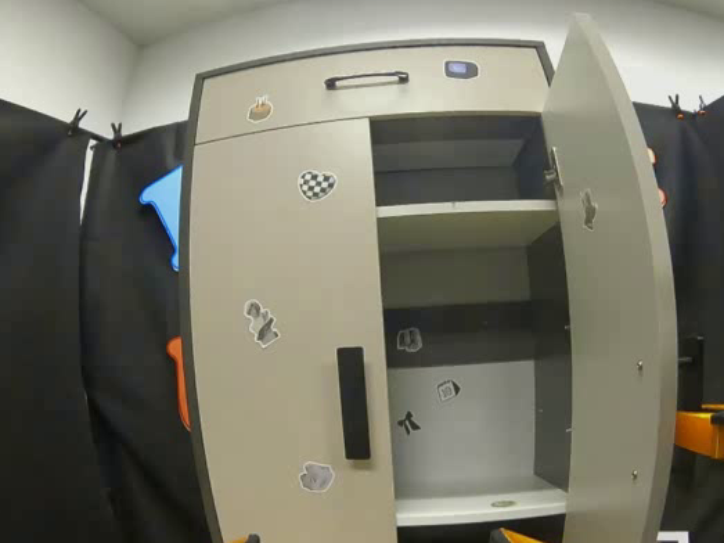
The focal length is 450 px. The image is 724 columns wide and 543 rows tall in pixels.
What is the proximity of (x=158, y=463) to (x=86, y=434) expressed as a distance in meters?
0.22

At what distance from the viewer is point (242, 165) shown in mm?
587

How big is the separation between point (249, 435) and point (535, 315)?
54.8 cm

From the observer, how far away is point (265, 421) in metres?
0.52

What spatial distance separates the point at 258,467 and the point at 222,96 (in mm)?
613

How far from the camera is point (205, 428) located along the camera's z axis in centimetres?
52.6

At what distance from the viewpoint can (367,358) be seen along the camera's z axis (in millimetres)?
518

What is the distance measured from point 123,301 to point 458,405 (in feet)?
2.94

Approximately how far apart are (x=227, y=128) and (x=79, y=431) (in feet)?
2.99

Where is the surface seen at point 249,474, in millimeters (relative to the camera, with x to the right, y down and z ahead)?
(-152, 295, 509)

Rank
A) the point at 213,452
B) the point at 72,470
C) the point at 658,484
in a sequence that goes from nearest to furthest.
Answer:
the point at 658,484 < the point at 213,452 < the point at 72,470

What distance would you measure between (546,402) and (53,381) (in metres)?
1.11

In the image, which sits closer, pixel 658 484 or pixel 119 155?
pixel 658 484

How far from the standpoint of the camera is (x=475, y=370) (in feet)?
2.55

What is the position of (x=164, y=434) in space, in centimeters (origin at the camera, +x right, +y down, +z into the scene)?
(-52.4, 45.4, 99.5)

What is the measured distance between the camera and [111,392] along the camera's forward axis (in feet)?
3.32

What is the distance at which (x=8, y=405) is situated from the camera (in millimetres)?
735

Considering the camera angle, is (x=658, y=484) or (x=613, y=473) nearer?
(x=658, y=484)

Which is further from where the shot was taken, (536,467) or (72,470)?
(72,470)

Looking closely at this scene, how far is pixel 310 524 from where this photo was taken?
1.600 feet

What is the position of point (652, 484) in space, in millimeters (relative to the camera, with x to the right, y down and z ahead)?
(226, 174, 249)

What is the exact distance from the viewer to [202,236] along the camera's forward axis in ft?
1.88

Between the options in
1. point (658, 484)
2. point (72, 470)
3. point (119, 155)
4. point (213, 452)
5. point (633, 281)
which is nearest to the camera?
point (658, 484)
